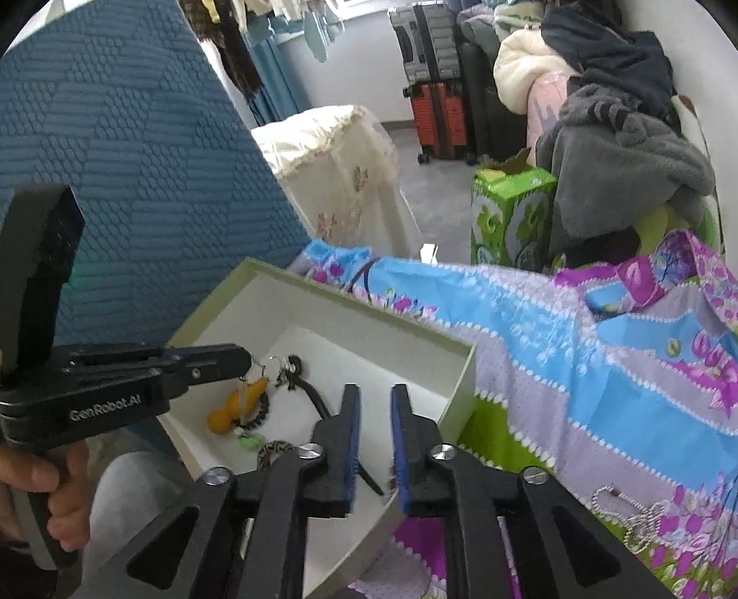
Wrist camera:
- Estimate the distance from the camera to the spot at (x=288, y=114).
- approx. 187.2 cm
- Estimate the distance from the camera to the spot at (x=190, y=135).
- approx. 24.1 cm
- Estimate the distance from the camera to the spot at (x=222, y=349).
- approx. 15.4 cm
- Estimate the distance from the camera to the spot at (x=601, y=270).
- approx. 43.2 cm
